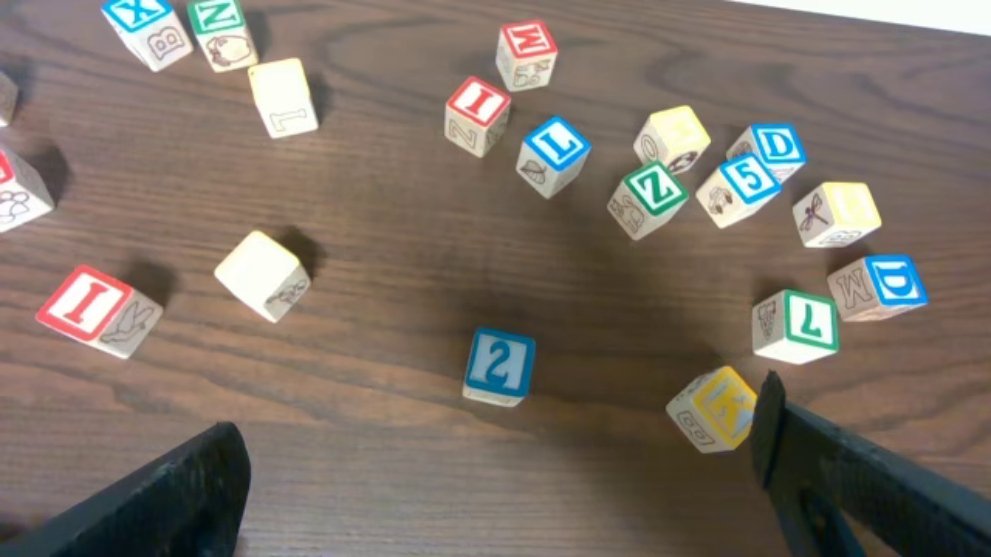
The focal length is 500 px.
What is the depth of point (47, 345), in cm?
24.9
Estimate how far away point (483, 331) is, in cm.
24.4
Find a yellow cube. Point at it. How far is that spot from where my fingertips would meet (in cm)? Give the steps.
Where the fingertips would meet: at (489, 460), depth: about 9.5 cm
Yellow cube: at (713, 406), depth: about 24.3 cm
Ahead = object depth - fingertip depth = 24.3 - 9.5 = 14.8 cm
Right of the fingertips: about 10.8 cm
Down from the fingertips: about 2.8 cm
Distance = sqrt(ahead^2 + right^2 + down^2) = sqrt(14.8^2 + 10.8^2 + 2.8^2) = 18.5 cm
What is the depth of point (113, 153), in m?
0.294
